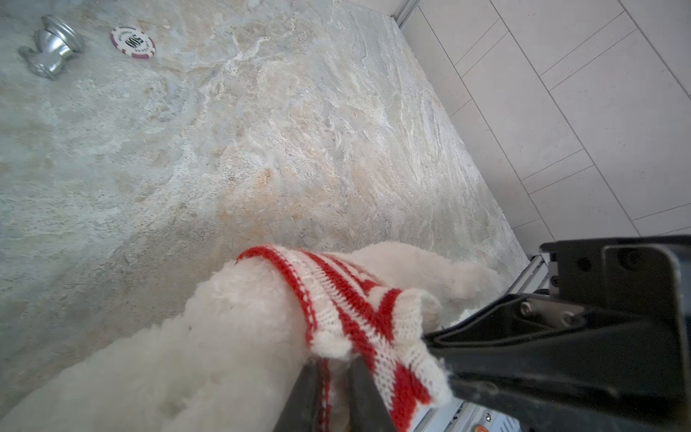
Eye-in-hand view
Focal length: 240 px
Operator: Which is nearer to the camera, would you say: the stone table at <261, 131> or the spot at <586, 297>?
Robot: The spot at <586, 297> is the nearer one.
Operator: Is distance camera to the spot at <313, 404> smaller than 3 centimeters? Reply YES or NO.
Robot: NO.
Operator: Which is at a greater distance from the camera, the spot at <450, 19> or the spot at <50, 175>?
Robot: The spot at <450, 19>, by depth.
